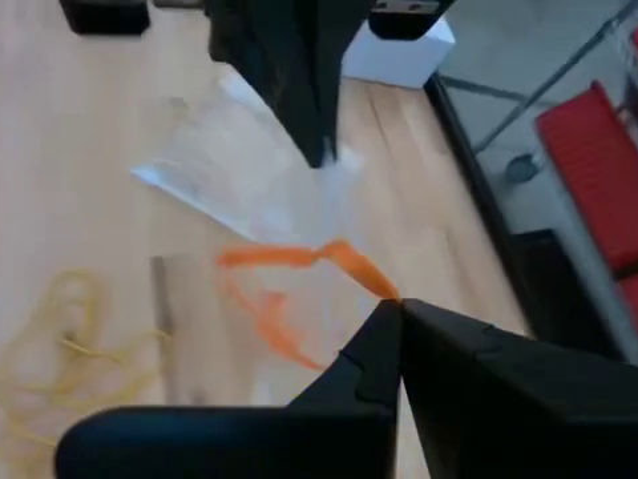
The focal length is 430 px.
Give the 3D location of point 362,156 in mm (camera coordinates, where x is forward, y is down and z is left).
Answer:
(465, -90, -48)

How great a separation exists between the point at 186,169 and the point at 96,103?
8.9cm

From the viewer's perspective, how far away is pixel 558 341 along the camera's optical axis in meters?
0.434

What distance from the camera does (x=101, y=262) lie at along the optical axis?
12.18 inches

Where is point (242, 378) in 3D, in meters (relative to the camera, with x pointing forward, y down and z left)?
(0.308, 0.098, 0.053)

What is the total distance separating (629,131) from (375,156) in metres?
1.114

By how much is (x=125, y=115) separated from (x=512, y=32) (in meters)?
2.947

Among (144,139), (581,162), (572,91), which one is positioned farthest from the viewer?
(572,91)

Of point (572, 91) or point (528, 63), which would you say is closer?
point (572, 91)

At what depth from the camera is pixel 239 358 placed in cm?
31.4

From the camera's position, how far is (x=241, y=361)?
1.028 feet

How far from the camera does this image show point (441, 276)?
43.1 centimetres

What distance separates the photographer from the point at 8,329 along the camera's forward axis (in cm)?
27.1

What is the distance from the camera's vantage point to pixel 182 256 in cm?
33.4

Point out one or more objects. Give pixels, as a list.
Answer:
- orange band [374,282]

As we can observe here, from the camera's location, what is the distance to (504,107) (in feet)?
7.132

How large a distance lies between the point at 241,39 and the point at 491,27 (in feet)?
9.435

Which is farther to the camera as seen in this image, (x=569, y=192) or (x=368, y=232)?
(x=569, y=192)
